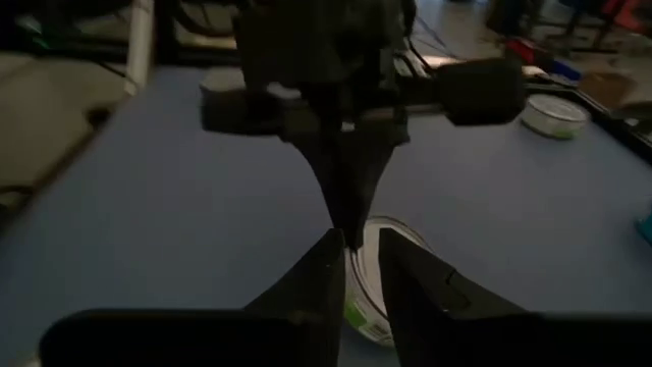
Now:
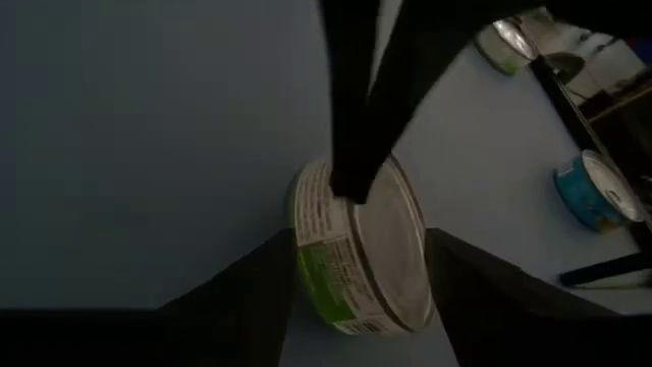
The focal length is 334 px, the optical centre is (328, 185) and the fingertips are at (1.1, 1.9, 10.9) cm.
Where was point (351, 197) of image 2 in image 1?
[349, 246]
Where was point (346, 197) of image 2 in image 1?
[349, 246]
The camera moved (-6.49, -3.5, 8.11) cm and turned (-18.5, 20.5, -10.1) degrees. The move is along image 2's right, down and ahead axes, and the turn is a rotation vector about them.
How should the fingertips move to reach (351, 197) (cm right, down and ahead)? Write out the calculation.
In image 1: (349, 246)
Lens distortion: small
Corrected for the turn = (349, 246) rotated by (18.5, -20.5, 10.1) degrees = (225, 129)
Shift in x = 225 - 351 = -126 px
Pixels from centre = 225 - 328 = -103 px
Depth = (focal length * move right - pixels from centre * move ahead) / shift = (334 * (-6.49) - (-103) * 8.11) / (-126) = (-2167.66 - (-835.33)) / (-126) = -1332.33 / (-126) = 10.6 cm
Right of the camera = (x - centre x) * depth / focal length = (351 - 328) * 10.6 / 334 = 0.7 cm
Down from the camera = (y - centre y) * depth / focal length = (197 - 185) * 10.6 / 334 = 0.4 cm
Offset = (right, down, depth) - fingertips = (0.7, 0.4, 10.6) - (1.1, 1.9, 10.9) = (-0.4, -1.5, -0.3) cm
If I closed now, would that point be between the fingertips? maybe
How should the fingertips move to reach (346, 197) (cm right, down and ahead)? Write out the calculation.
In image 1: (349, 246)
Lens distortion: small
Corrected for the turn = (349, 246) rotated by (18.5, -20.5, 10.1) degrees = (225, 129)
Shift in x = 225 - 346 = -121 px
Pixels from centre = 225 - 328 = -103 px
Depth = (focal length * move right - pixels from centre * move ahead) / shift = (334 * (-6.49) - (-103) * 8.11) / (-121) = (-2167.66 - (-835.33)) / (-121) = -1332.33 / (-121) = 11.0 cm
Right of the camera = (x - centre x) * depth / focal length = (346 - 328) * 11.0 / 334 = 0.6 cm
Down from the camera = (y - centre y) * depth / focal length = (197 - 185) * 11.0 / 334 = 0.4 cm
Offset = (right, down, depth) - fingertips = (0.6, 0.4, 11.0) - (1.1, 1.9, 10.9) = (-0.5, -1.5, 0.1) cm
If I closed now, would that point be between the fingertips? maybe
